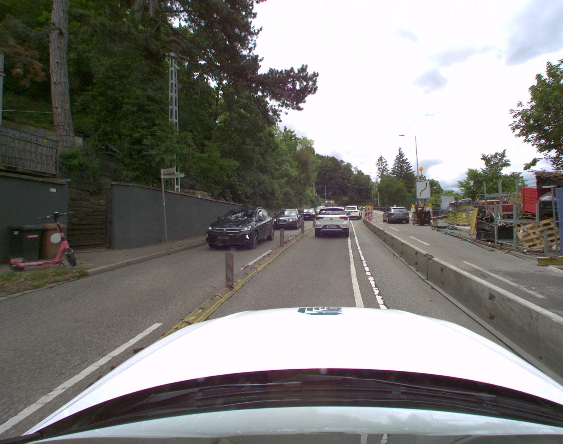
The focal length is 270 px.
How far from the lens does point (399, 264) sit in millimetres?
6793

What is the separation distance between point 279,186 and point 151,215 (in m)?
20.8

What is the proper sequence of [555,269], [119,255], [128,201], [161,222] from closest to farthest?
[555,269] → [119,255] → [128,201] → [161,222]

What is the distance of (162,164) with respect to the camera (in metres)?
11.5

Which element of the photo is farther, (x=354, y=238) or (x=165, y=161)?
(x=354, y=238)

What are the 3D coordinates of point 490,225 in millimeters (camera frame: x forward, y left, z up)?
(9979, -8506, -167)

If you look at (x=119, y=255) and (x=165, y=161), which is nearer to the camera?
(x=119, y=255)

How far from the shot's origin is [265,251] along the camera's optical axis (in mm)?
9669

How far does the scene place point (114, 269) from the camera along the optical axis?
23.7 ft

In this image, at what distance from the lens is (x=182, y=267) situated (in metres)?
7.27

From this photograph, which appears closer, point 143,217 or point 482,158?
point 143,217

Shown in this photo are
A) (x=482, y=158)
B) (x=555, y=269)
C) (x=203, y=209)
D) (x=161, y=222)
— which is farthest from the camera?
(x=482, y=158)

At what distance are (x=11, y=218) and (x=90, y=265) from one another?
2.51m

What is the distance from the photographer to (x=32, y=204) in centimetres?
817

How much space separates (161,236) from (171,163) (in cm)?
342

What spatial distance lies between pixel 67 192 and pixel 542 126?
63.0ft

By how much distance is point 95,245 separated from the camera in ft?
34.5

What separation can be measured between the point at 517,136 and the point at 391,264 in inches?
525

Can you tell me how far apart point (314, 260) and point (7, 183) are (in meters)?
7.99

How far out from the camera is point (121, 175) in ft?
46.1

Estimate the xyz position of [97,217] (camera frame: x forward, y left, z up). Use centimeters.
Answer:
(1190, 727, 22)

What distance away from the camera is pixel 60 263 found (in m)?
6.82

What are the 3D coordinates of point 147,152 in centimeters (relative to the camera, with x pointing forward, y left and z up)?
(1114, 513, 269)
